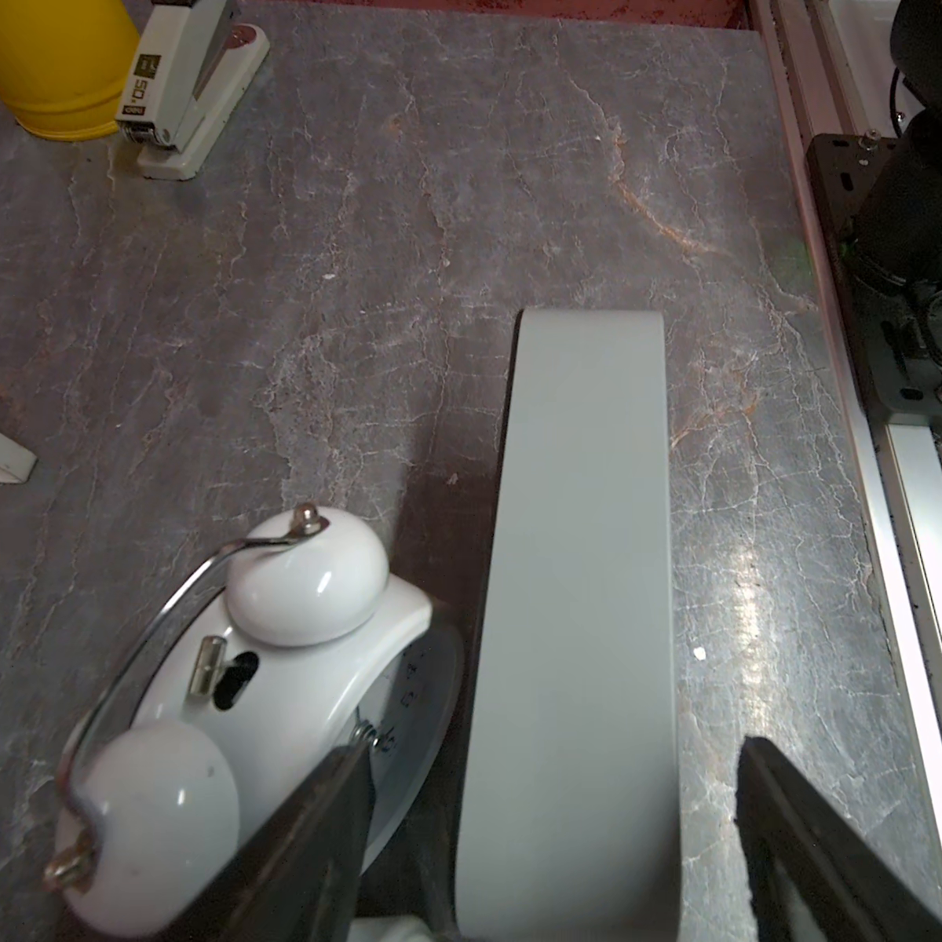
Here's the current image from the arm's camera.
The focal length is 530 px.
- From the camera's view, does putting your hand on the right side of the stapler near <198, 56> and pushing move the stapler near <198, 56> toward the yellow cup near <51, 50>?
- yes
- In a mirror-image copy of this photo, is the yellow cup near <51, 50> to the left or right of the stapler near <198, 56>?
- right
